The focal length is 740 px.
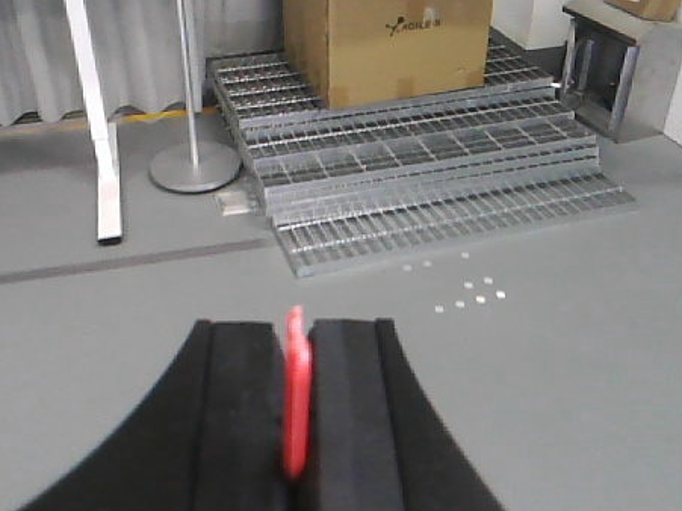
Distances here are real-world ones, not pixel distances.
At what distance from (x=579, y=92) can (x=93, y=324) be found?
5.590ft

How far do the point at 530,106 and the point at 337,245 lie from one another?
2.443 feet

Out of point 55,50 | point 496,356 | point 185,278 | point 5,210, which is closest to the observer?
point 496,356

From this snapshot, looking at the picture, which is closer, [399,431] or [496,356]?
[399,431]

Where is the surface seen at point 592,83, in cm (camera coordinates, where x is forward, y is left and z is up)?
(246.1, -81.9, 56.4)

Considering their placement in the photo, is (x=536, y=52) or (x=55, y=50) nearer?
(x=55, y=50)

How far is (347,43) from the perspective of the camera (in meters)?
1.924

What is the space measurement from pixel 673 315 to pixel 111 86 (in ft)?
5.721

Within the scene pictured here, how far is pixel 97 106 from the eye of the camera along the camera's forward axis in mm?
1913

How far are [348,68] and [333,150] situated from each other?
0.229 meters

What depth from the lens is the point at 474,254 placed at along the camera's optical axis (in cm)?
187.1

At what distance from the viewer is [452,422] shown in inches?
56.69

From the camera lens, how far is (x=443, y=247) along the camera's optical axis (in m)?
1.895

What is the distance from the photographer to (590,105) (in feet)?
7.958

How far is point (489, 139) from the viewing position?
208.0cm

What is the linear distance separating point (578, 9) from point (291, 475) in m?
2.453

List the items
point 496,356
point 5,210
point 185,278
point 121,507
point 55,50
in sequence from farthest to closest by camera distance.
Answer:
point 55,50 > point 5,210 > point 185,278 > point 496,356 > point 121,507

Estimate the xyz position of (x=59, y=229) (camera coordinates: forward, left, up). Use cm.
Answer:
(191.4, 73.4, 6.8)

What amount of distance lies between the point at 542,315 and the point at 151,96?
143.5 cm

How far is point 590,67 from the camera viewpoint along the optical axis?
243.8 cm

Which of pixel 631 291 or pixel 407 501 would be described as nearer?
pixel 407 501

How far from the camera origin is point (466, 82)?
212.4 cm

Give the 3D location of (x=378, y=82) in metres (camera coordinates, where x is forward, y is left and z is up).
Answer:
(2.022, -0.105, 0.476)
